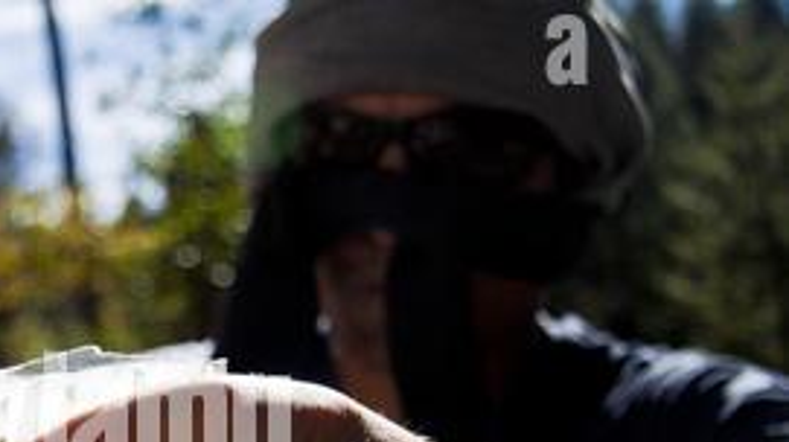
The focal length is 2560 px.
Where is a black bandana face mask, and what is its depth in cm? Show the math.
Pixel: (411, 280)
Opposite edges: (237, 289), (572, 266)
Span in pixels = √((572 − 237)² + (289 − 266)²) = 336 px
Real span ≈ 17.2 cm
Distance = focal length × real span ÷ span in pixels = 2560 × 17.2 ÷ 336 = 131.0 cm
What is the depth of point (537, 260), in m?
1.312
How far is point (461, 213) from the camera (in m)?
1.284
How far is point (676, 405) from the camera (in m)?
1.257
